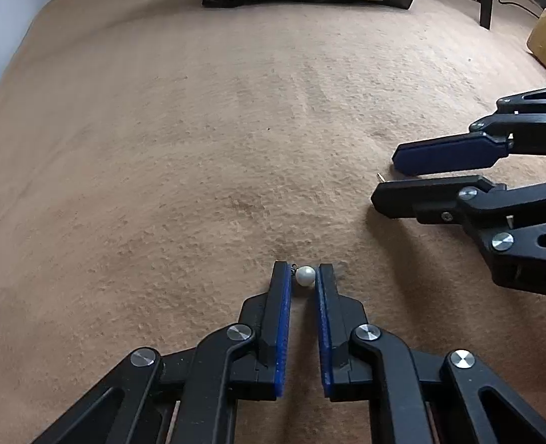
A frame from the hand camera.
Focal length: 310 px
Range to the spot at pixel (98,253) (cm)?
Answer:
~13.2 cm
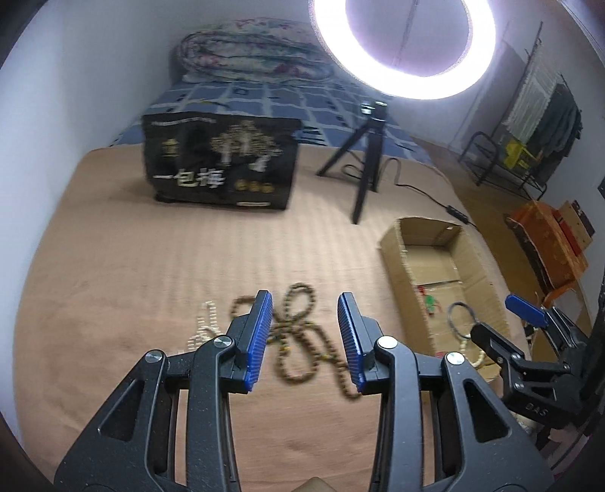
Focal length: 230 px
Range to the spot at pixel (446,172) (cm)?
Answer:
~142.7 cm
